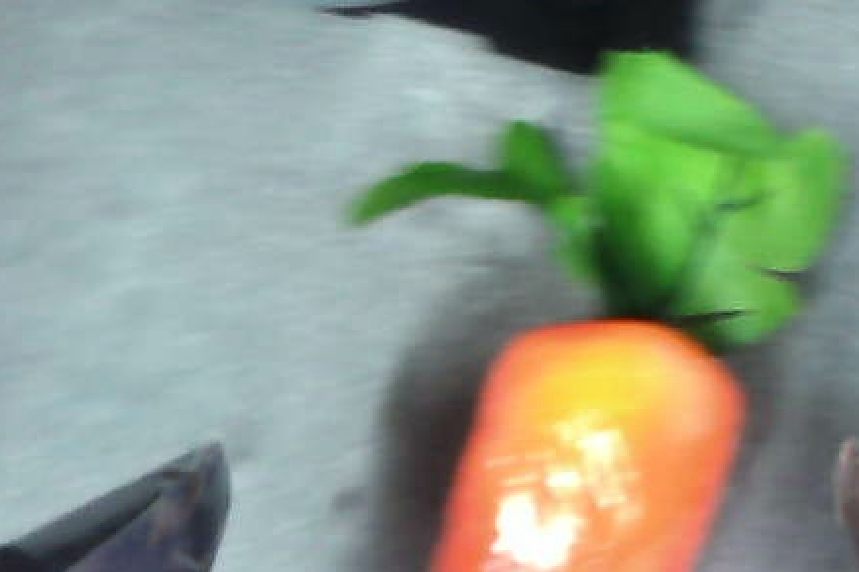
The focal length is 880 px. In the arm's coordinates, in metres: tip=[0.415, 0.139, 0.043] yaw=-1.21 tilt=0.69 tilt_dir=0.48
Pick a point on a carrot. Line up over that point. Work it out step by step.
Carrot: at (576, 494)
Where the gripper would land: (539, 467)
Error right in the picture ≈ 0.006 m
Error up in the picture ≈ -0.004 m
Picture right, in the arm's axes = (cos(yaw), sin(yaw)) = (cos(-1.21), sin(-1.21)) = (0.353, -0.936)
Picture up, in the arm's axes = (-sin(yaw), cos(yaw)) = (0.936, 0.353)
Move = error right × picture right + error up × picture up = 0.006 × (0.353, -0.936) + (-0.004) × (0.936, 0.353) = (-0.002, -0.007) m
Goal = tip + move = (0.415, 0.139) + (-0.002, -0.007) = (0.413, 0.132) m
Length of the move = √((-0.002)² + (-0.007)²) = 0.007 m
Already lined up (within 0.02 m)? 0.007 < 0.02, so yes
